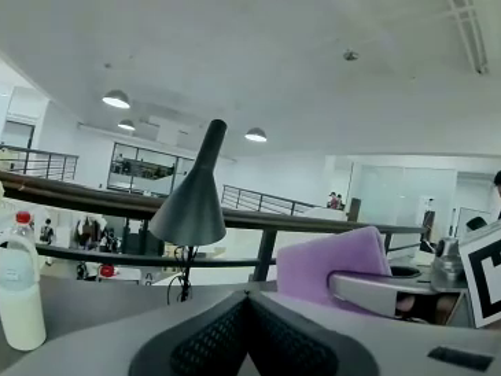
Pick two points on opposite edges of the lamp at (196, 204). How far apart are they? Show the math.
Real size ≈ 11.0 cm
Edge pixels: (173, 190), (224, 221)
Apparent size = √((224 − 173)² + (221 − 190)²) = 60 px
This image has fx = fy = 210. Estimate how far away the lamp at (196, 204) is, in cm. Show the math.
Depth = focal length × real size / apparent size = 210 × 11.0 / 60 = 38.5 cm
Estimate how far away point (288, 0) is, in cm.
207.9
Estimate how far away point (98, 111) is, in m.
4.94
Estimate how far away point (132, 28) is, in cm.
248.9
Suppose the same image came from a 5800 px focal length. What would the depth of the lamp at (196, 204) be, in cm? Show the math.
Depth = focal length × real size / apparent size = 5800 × 11.0 / 60 = 1063.3 cm
